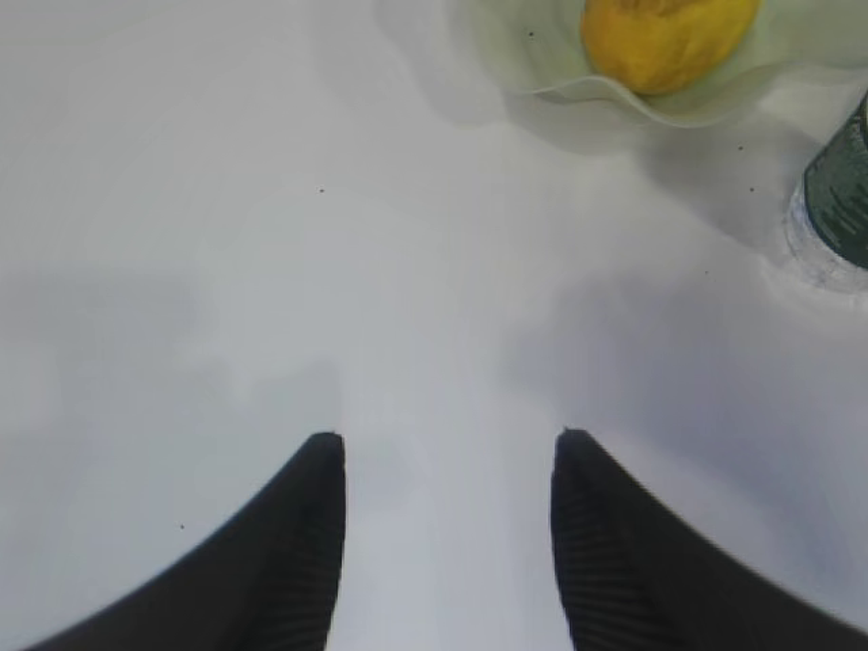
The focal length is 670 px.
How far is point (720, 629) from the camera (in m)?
0.063
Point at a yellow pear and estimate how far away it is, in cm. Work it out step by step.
Position in the image: (655, 46)
Edges: (585, 47), (737, 47)
Span in the image = 737 - 585 = 152 px
Physical span ≈ 6.3 cm
Distance = focal length × physical span / span in the image = 670 × 6.3 / 152 = 27.8 cm
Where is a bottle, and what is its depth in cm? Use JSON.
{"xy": [827, 220], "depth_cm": 24.7}
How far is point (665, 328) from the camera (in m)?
0.281
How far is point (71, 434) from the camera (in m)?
0.299
